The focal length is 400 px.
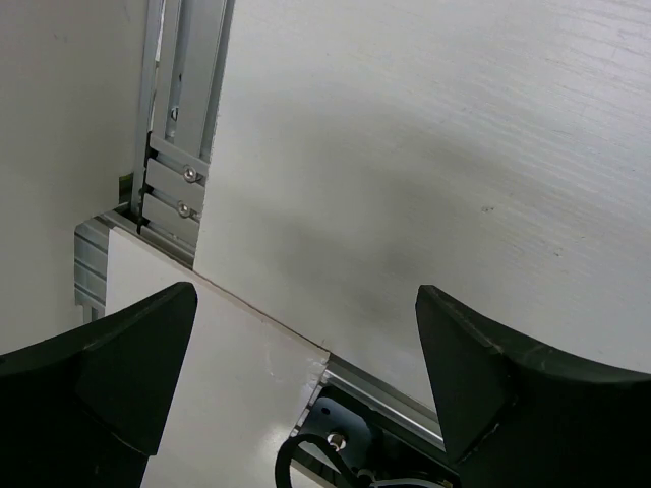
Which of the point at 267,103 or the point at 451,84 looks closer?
the point at 451,84

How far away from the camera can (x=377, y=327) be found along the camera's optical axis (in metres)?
0.24

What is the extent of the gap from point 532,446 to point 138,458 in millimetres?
97

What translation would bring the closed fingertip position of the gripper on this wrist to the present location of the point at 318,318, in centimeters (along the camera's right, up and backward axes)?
(0.6, -2.9, -10.9)

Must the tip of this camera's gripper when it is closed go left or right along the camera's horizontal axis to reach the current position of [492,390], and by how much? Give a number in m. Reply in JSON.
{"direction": "right", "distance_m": 0.042}

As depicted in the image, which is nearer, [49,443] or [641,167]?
[49,443]

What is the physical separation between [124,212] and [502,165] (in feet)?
0.89

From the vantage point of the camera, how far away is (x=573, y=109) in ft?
0.52

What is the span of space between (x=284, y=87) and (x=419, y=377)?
186 mm

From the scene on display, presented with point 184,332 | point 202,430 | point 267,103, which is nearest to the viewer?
point 184,332

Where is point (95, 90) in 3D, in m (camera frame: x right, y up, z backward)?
(-0.146, 0.103, -0.259)

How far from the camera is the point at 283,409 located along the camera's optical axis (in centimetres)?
30.2

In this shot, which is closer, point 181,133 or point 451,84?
point 451,84

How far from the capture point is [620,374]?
0.217ft

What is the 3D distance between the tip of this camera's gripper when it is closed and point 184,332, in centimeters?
4.5

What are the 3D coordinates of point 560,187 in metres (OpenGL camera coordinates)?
(0.106, 0.026, -0.172)

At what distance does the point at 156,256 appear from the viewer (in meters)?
0.29

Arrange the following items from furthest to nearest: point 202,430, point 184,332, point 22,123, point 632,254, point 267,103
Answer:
1. point 202,430
2. point 22,123
3. point 267,103
4. point 632,254
5. point 184,332

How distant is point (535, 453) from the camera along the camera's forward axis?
0.07 metres

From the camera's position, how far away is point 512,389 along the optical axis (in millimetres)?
74

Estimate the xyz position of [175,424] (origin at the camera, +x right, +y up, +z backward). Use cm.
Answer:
(-13.5, -16.8, -37.7)

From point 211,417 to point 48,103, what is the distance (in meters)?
0.27

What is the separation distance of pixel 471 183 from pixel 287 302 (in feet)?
0.45

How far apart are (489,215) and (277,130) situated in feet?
0.38

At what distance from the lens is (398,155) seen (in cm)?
19.5

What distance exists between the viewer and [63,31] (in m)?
0.23

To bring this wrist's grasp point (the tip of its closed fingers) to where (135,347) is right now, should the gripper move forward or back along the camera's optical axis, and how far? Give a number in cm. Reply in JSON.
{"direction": "back", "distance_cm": 4.5}
